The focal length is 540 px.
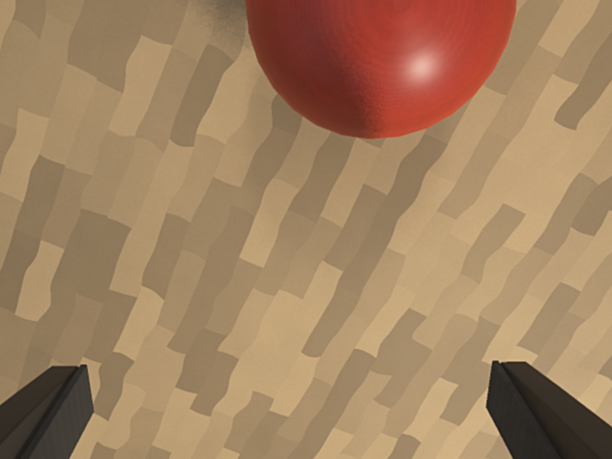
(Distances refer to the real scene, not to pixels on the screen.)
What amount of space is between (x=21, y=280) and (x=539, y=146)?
0.538 feet

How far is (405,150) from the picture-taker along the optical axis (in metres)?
0.158

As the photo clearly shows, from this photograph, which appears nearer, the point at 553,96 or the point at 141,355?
the point at 553,96

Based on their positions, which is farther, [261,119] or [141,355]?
[141,355]

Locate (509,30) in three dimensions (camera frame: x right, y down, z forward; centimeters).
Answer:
(4.0, -4.0, 10.7)

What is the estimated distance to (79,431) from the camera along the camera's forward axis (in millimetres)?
103

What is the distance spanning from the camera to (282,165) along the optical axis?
0.159 metres

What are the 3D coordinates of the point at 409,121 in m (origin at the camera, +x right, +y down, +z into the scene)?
(0.021, -0.022, 0.109)

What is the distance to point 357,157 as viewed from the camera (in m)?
0.158

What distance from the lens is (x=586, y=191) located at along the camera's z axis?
0.537 ft

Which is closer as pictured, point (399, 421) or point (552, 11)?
point (552, 11)

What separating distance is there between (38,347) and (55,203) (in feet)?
0.171

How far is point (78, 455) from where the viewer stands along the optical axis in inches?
7.71

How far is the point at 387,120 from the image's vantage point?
0.108 m

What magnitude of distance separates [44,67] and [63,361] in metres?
0.096

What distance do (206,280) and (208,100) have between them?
5.7cm

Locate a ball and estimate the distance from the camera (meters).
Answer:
[378, 57], 0.095 meters

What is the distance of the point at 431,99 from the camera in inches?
4.07
